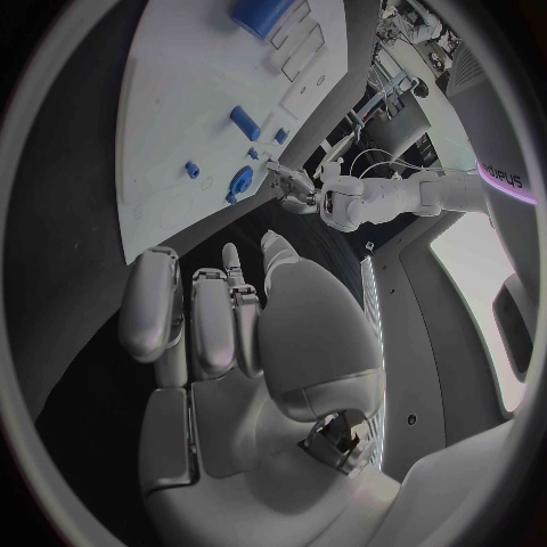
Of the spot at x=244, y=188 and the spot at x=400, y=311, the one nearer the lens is the spot at x=244, y=188.
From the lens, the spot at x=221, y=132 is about 0.149m away.
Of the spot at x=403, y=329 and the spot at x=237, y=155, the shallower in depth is the spot at x=237, y=155.
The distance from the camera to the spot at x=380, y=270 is 2.074m.
